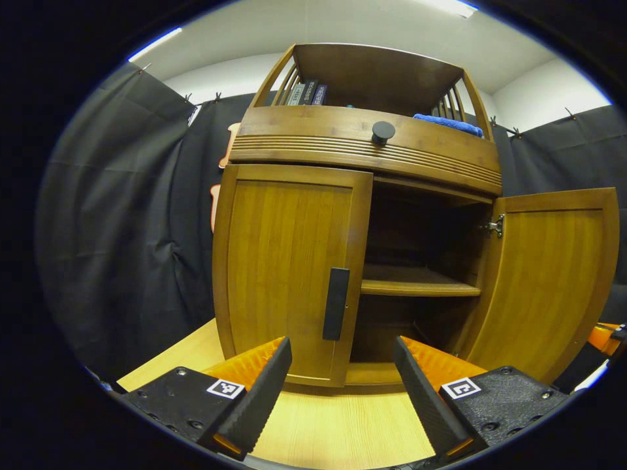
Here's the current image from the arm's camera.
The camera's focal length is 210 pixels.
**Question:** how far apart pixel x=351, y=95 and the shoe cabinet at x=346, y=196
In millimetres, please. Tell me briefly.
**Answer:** The Euclidean distance from pixel x=351, y=95 to the shoe cabinet at x=346, y=196 measures 599 mm.

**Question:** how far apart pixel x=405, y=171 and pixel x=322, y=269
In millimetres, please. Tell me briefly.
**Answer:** The Euclidean distance from pixel x=405, y=171 to pixel x=322, y=269 measures 245 mm.

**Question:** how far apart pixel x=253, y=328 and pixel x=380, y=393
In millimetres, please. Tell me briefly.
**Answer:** The Euclidean distance from pixel x=253, y=328 to pixel x=380, y=393 measures 384 mm.

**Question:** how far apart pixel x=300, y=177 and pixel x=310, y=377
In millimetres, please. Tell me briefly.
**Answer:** The Euclidean distance from pixel x=300, y=177 to pixel x=310, y=377 measures 473 mm.

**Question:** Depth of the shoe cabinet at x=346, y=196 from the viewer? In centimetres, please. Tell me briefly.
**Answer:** The shoe cabinet at x=346, y=196 is at a depth of 34.8 cm.

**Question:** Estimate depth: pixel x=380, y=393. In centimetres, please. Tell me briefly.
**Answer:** The estimated depth of pixel x=380, y=393 from the camera is 37.5 cm.

